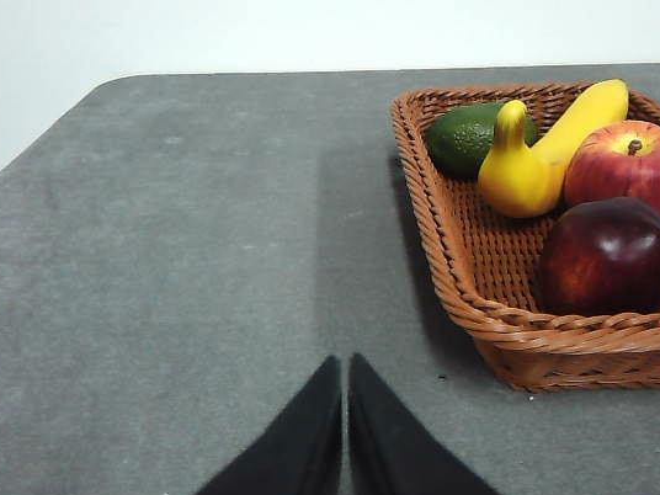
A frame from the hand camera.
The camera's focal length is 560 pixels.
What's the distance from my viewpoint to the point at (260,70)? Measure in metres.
0.720 metres from the camera.
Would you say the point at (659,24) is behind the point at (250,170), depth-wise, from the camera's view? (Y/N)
Y
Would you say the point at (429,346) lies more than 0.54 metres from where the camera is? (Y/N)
N
